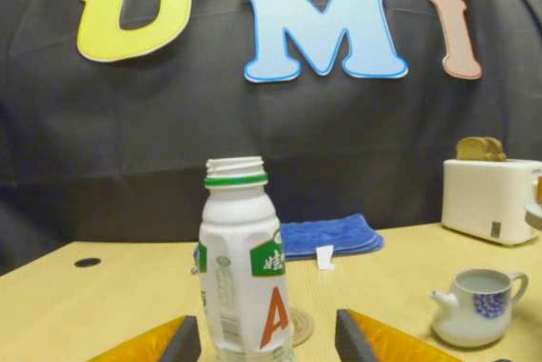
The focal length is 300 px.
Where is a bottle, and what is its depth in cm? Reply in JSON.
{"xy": [240, 251], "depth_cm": 17.2}
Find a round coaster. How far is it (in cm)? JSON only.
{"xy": [303, 325], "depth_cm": 29.5}
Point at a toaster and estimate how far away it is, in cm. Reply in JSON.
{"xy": [488, 185], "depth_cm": 45.8}
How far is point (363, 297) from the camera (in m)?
0.350
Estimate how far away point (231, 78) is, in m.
0.615
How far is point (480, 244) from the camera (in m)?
0.464
